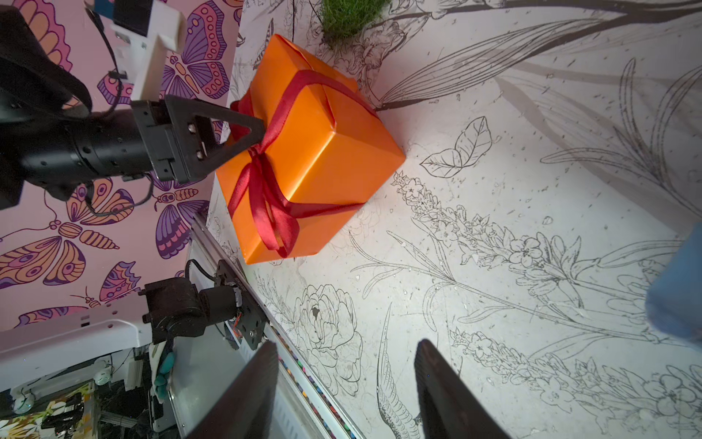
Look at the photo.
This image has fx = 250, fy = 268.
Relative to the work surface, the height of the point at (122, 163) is 20.7 centimetres.
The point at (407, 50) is 0.0 centimetres above the work surface.
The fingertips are 16.7 centimetres off the work surface.
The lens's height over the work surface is 24.0 centimetres.
